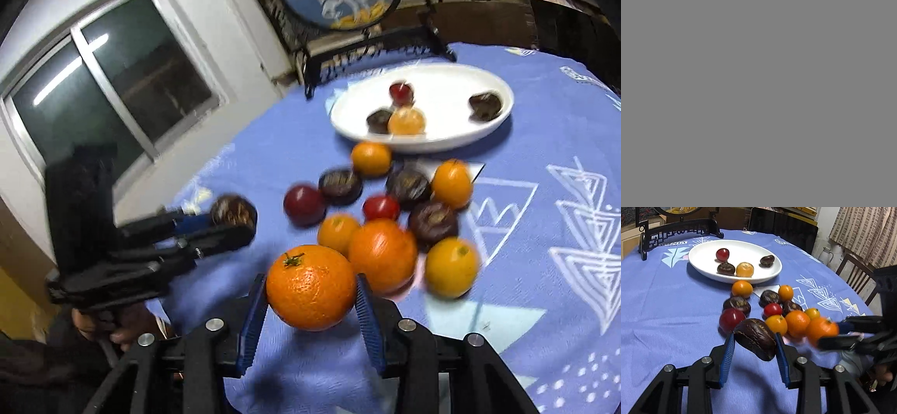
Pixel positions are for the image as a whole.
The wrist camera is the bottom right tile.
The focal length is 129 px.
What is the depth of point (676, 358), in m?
0.13
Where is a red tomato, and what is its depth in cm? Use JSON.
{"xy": [722, 254], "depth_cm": 31.9}
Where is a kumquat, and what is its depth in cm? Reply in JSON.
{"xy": [744, 270], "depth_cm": 27.4}
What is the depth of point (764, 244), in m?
0.58
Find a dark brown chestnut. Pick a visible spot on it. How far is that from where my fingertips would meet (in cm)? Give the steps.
Where the fingertips would meet: at (753, 337), depth ~ 13.1 cm
Dark brown chestnut: at (755, 339), depth ~ 10.0 cm
Ahead = object depth - fingertip depth = 10.0 - 13.1 = -3.1 cm
Right of the fingertips ~ 0.2 cm
Down from the fingertips ~ -0.7 cm
Distance = sqrt(ahead**2 + right**2 + down**2) = sqrt((-3.1)**2 + 0.2**2 + (-0.7)**2) = 3.2 cm
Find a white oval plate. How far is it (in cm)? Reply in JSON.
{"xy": [705, 250], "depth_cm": 35.4}
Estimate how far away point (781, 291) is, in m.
0.26
